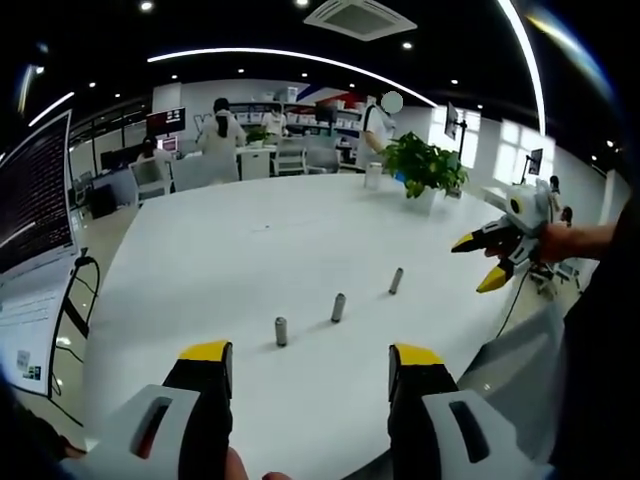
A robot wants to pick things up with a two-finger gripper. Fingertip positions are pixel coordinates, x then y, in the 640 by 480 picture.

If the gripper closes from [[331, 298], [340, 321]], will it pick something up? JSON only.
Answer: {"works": true}

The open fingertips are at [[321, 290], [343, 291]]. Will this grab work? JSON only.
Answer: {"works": false, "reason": "misses"}

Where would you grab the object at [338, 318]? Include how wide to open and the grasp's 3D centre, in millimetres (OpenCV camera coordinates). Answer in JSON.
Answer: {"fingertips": [[319, 310], [356, 307]], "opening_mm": 60, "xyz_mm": [37, 94, 320]}

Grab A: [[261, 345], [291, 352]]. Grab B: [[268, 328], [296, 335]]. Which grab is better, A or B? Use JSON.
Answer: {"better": "B", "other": "misses"}

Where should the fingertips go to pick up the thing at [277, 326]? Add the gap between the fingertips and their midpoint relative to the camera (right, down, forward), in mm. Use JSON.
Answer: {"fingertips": [[259, 336], [303, 331]], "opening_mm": 62, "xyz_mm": [-46, 117, 275]}

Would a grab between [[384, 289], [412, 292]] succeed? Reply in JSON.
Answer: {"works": false, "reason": "misses"}

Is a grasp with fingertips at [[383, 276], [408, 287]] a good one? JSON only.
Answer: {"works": true}

